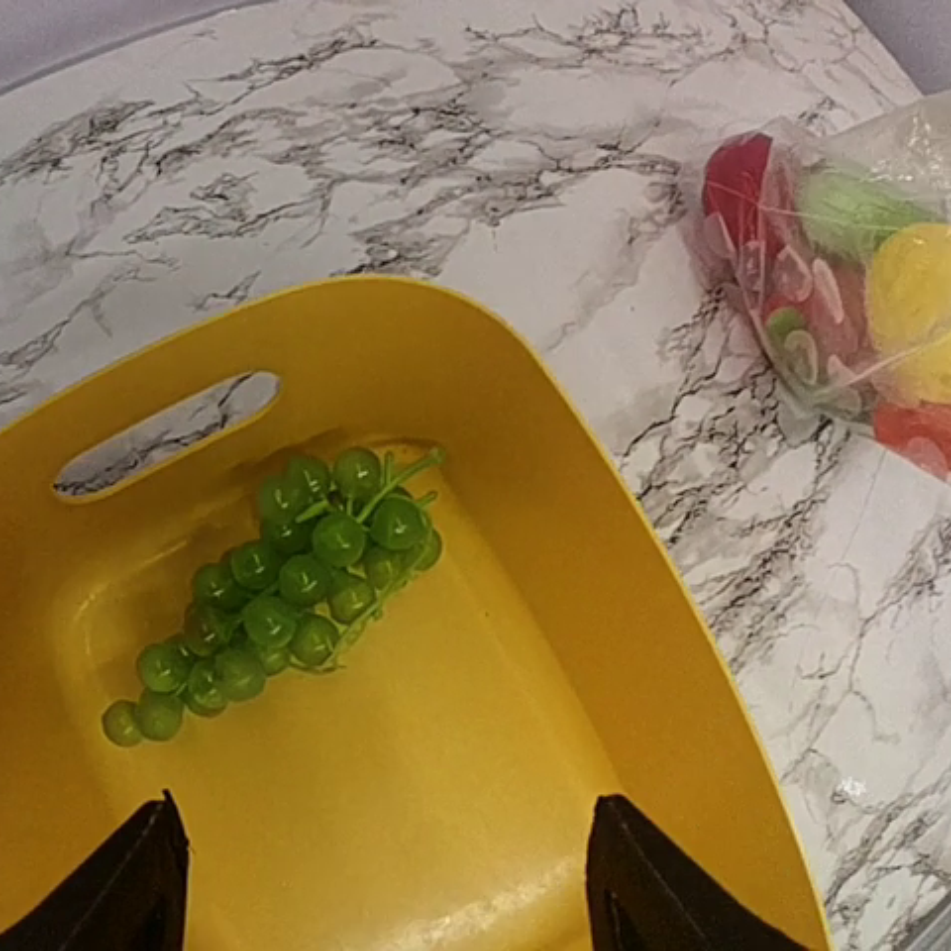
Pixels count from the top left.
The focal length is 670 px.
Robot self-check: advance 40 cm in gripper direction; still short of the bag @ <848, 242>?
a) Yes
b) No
b)

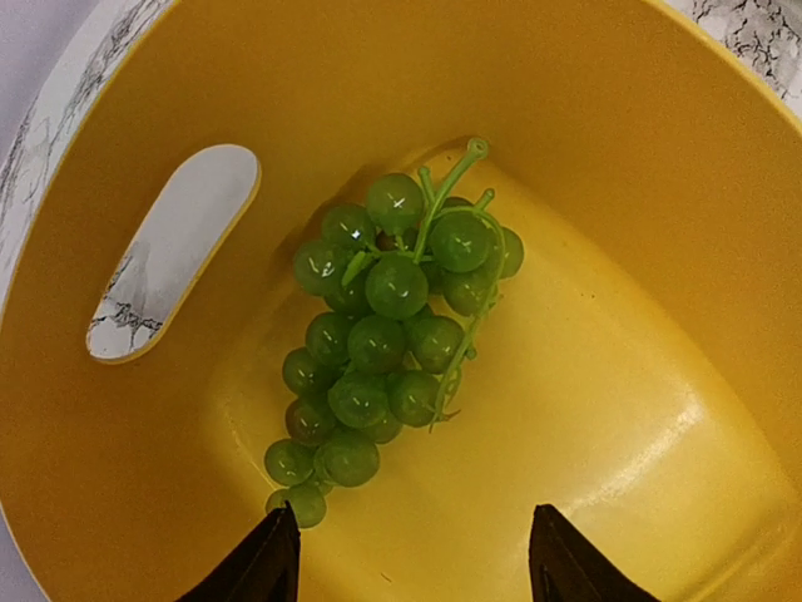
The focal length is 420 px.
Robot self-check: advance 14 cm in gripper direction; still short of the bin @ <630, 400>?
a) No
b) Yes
a)

